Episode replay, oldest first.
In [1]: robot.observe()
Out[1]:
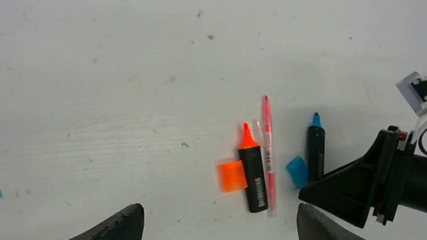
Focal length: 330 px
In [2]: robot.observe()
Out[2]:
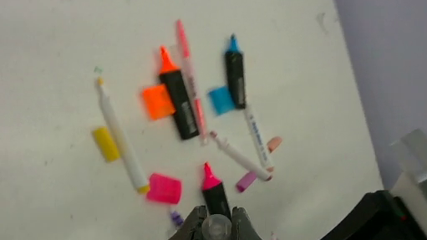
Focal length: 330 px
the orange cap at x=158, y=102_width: 2.7 cm
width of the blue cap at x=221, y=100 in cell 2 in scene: 2.7 cm
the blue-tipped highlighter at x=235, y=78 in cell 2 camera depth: 41.3 cm
